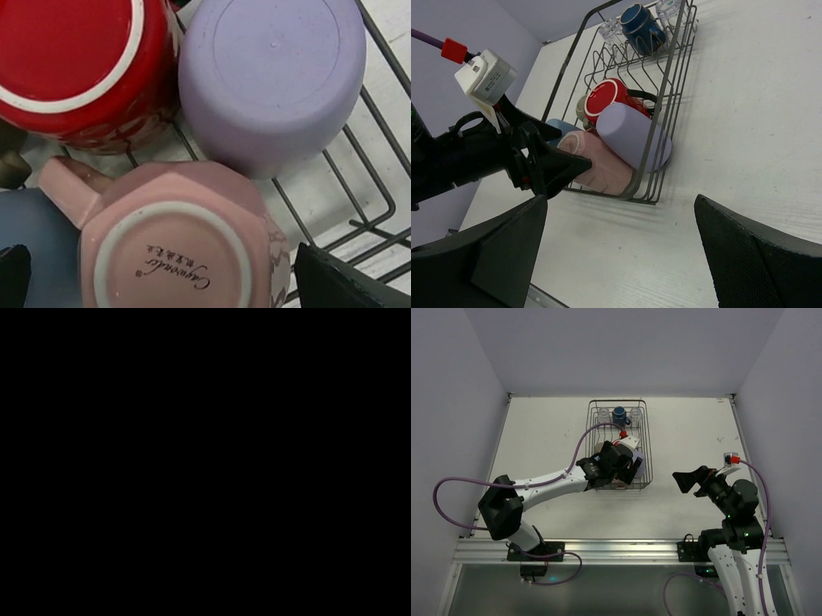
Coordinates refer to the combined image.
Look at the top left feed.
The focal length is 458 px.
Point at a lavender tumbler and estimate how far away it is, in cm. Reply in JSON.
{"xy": [276, 55], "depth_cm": 13.3}
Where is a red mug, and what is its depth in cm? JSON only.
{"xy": [53, 20], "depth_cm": 16.4}
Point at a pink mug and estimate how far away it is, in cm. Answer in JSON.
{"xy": [176, 271], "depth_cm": 13.5}
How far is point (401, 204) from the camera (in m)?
0.256
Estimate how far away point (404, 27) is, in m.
0.253
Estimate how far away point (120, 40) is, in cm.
16.1
